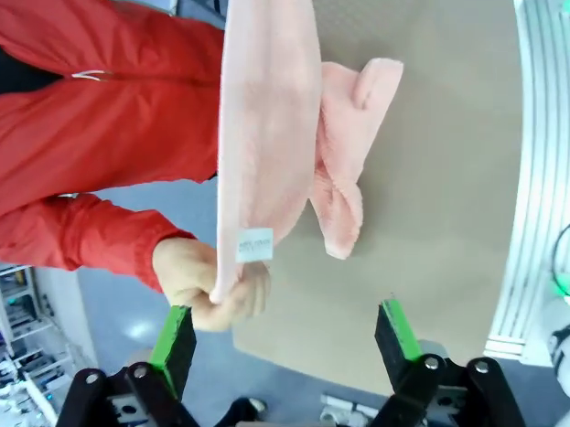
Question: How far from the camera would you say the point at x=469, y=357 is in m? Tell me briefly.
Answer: Looks like 0.55 m.

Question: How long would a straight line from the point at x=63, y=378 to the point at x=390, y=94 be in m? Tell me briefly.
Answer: About 5.34 m apart.

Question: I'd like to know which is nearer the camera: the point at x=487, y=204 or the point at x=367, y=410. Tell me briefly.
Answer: The point at x=487, y=204, I think.

